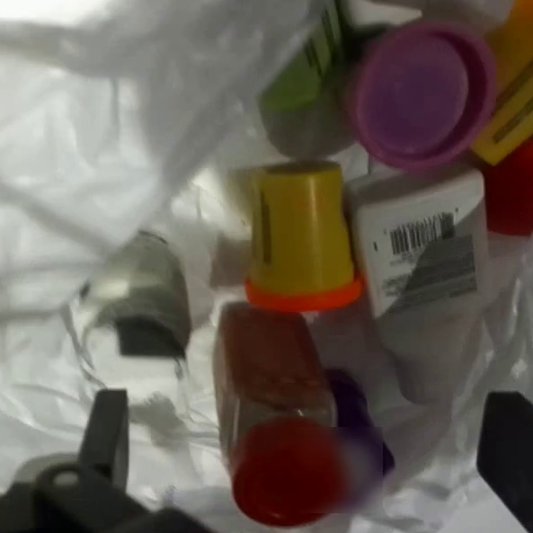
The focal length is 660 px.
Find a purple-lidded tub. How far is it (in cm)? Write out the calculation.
Pixel: (421, 93)
Edge pixels: (348, 95), (494, 95)
Size in the image = 494 - 348 = 146 px
True size ~ 5.1 cm
Depth = focal length * true size / size in the image = 660 * 5.1 / 146 = 23.1 cm
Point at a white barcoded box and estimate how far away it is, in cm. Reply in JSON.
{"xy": [419, 244], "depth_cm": 28.1}
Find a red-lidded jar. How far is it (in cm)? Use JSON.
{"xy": [283, 477], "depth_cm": 24.3}
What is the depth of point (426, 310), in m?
0.298
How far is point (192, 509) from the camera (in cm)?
33.5
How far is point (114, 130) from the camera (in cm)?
24.9
